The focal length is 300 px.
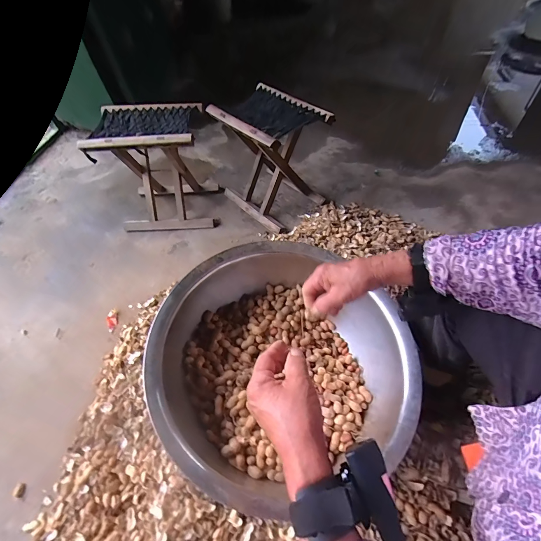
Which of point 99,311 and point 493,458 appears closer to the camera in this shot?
point 493,458

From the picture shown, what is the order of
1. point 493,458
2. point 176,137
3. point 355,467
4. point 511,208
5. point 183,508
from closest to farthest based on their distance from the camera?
point 355,467 → point 493,458 → point 183,508 → point 176,137 → point 511,208

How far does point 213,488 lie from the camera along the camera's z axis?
1.339 ft

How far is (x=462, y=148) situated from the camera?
1072mm

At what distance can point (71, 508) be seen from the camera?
0.595m

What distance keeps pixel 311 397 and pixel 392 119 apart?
156.7 centimetres

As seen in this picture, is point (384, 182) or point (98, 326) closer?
point (98, 326)

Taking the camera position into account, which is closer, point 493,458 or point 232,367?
point 493,458

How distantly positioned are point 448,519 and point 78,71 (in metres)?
1.720

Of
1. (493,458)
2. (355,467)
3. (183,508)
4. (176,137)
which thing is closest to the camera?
(355,467)

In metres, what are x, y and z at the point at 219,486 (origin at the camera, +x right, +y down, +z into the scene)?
(-0.069, 0.293, 0.412)

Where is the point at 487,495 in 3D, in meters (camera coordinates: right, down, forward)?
(0.218, 0.225, 0.305)

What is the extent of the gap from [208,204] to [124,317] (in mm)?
503

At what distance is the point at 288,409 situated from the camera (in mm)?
267

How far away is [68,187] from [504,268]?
142.7cm

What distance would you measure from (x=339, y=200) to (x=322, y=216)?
162mm

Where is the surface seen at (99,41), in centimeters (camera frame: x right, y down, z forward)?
(-63.9, -85.3, 113.3)

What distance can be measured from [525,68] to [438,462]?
137.9 centimetres

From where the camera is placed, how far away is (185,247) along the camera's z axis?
1018 millimetres

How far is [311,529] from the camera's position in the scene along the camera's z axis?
21.8 centimetres

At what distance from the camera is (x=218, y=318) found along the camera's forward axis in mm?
662

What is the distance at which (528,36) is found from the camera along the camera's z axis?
1.020 meters

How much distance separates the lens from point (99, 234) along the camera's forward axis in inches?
41.94
